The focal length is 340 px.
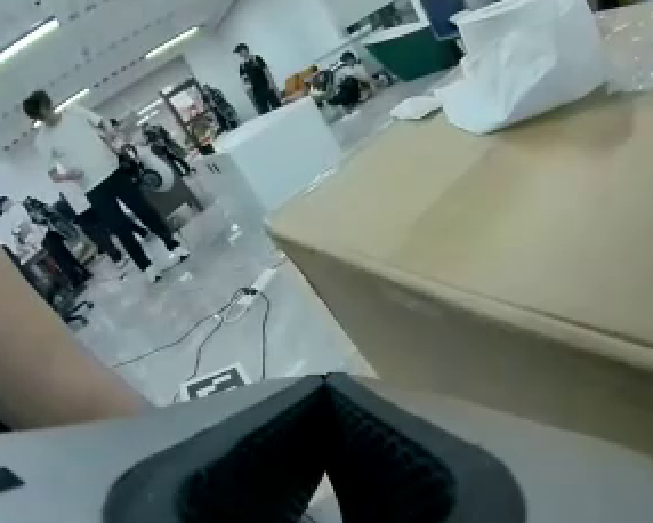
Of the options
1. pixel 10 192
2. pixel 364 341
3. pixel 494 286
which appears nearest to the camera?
pixel 494 286

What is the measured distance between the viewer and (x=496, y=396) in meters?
0.225

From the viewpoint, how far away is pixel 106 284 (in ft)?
10.229

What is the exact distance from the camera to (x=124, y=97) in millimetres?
4025

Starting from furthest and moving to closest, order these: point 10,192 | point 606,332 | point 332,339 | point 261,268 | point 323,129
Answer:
point 10,192, point 323,129, point 261,268, point 332,339, point 606,332

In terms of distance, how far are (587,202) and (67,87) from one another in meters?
5.604

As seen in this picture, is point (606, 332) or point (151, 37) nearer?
point (606, 332)

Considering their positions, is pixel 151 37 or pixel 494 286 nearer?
pixel 494 286

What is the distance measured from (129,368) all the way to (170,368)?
1.270 ft

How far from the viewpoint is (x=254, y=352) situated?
1324 millimetres

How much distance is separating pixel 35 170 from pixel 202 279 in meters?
4.036

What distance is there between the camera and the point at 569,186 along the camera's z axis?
0.187 metres

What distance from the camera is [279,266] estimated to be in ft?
5.759

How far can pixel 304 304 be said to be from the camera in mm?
1392

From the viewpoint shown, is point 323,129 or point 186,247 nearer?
point 323,129

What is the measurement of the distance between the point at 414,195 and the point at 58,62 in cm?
518.1

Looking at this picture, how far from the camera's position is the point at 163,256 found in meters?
2.660

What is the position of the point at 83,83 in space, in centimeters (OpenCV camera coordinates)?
(-336.7, -231.8, 375.0)

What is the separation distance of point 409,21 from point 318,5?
1231mm

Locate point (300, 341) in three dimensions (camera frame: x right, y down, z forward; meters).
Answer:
(-0.094, 0.289, 1.247)

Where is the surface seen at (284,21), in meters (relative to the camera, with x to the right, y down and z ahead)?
(-0.599, -3.255, 4.000)

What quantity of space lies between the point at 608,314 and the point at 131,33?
549.2 cm

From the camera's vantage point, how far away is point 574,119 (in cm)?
23.9
